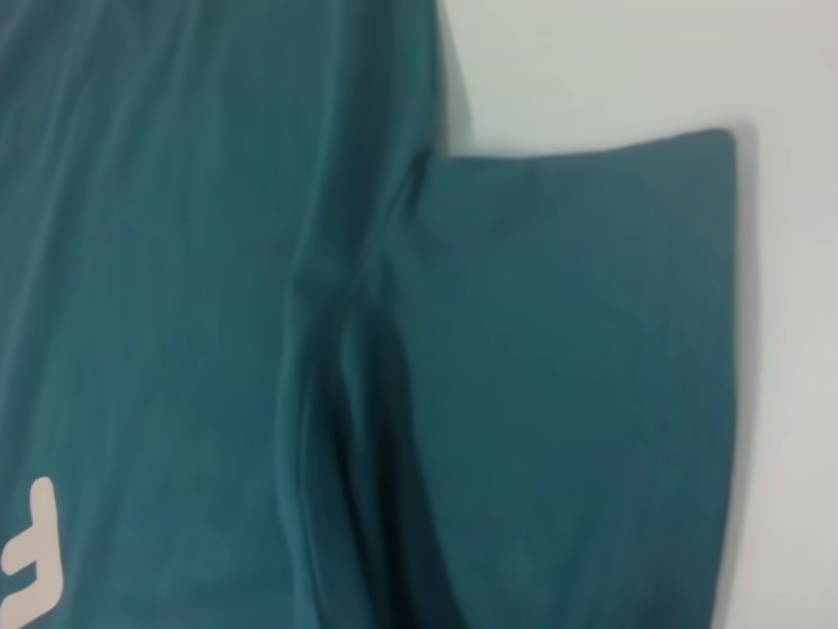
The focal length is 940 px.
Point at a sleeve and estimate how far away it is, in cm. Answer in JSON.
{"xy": [547, 298], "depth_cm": 22.8}
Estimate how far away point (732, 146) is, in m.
0.21
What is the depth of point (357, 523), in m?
0.24
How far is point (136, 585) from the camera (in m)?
0.28
